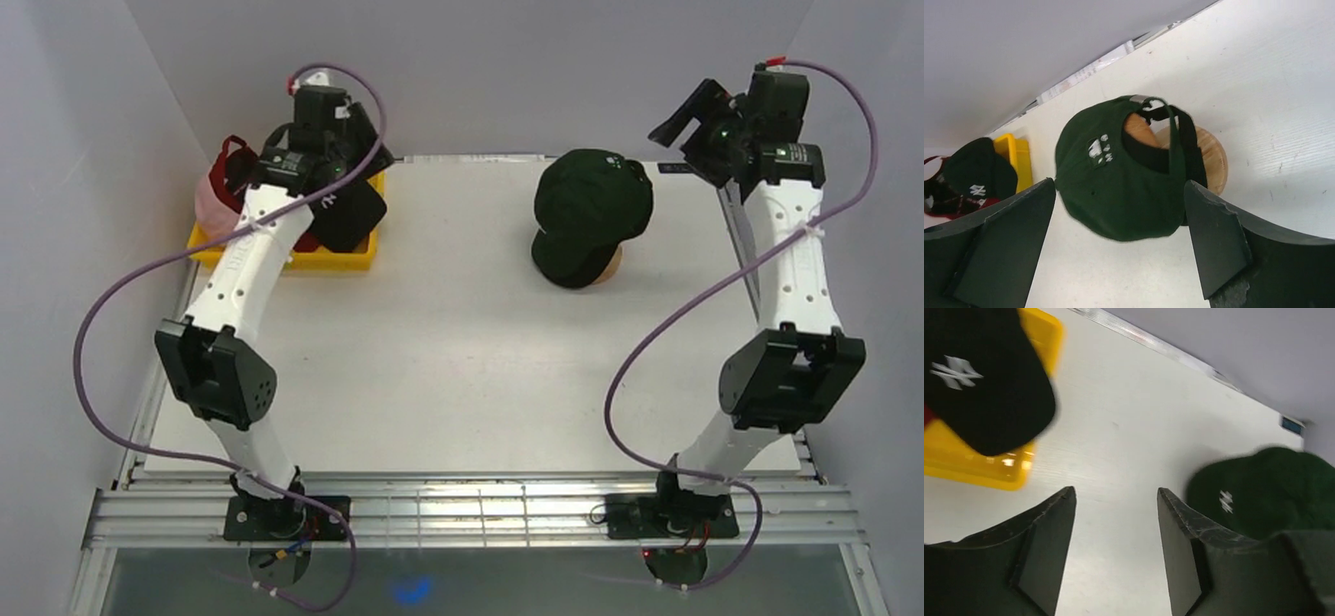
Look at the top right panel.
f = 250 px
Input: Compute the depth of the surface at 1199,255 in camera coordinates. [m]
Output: 0.119 m
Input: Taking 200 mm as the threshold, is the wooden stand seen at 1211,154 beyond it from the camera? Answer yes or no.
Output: Yes
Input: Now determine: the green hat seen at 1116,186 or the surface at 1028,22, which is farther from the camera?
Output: The surface at 1028,22
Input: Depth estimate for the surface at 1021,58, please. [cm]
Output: 52.8 cm
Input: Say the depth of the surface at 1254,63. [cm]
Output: 38.9 cm
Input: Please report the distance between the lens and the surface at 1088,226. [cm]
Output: 28.4 cm
